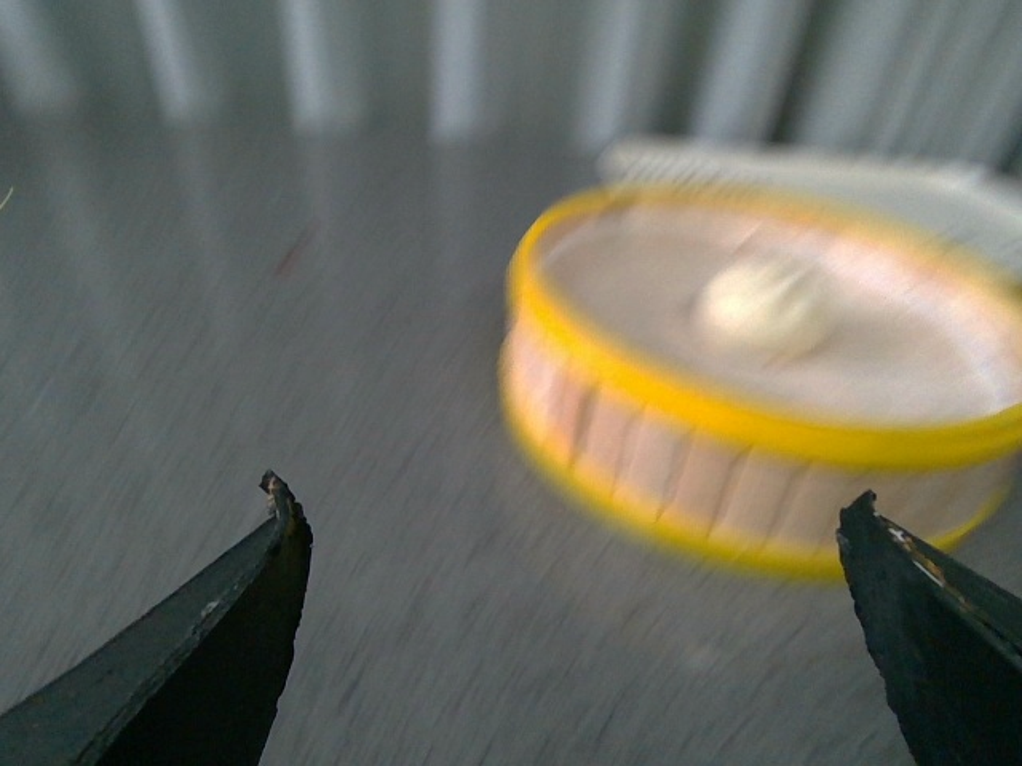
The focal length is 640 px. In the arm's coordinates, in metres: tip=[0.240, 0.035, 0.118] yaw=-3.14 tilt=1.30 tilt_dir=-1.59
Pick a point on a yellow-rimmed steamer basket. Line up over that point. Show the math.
Yellow-rimmed steamer basket: pixel (728, 454)
Going straight down, the gripper lands at: (503, 735)
Gap right in the image ≈ 0.064 m
Gap up in the image ≈ 0.068 m
Image right, in the arm's axes = (cos(yaw), sin(yaw)) = (cos(-3.14), sin(-3.14)) = (-1.000, -0.002)
Image up, in the arm's axes = (-sin(yaw), cos(yaw)) = (0.002, -1.000)
Move = gap right × image right + gap up × image up = 0.064 × (-1.000, -0.002) + 0.068 × (0.002, -1.000) = (-0.064, -0.068) m
Target = tip + move = (0.240, 0.035) + (-0.064, -0.068) = (0.176, -0.033) m
Length of the move = √((-0.064)² + (-0.068)²) = 0.093 m
Lined up already (within 0.02 m)? 0.093 ≥ 0.02, so no
